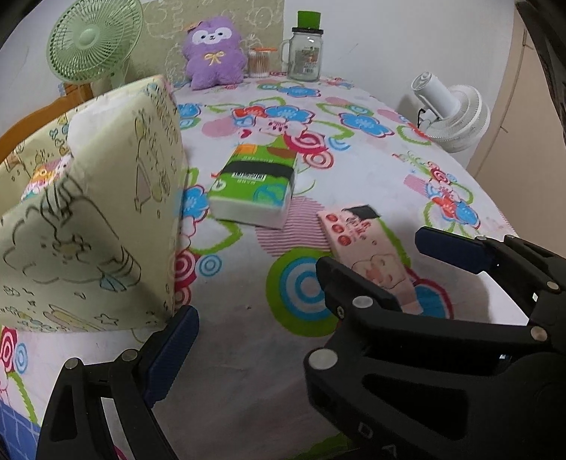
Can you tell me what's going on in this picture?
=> A black gripper reaches over a table with a colourful floral cloth, near a pink pack and a green box, with a large cream box on the left and a purple toy, fans and jars at the back.
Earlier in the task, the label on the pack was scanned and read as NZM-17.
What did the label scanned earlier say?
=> NZM-17
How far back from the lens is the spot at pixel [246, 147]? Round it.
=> 19 cm
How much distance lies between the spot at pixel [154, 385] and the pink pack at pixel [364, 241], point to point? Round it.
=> 14 cm
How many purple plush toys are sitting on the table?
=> One
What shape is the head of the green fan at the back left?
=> Round
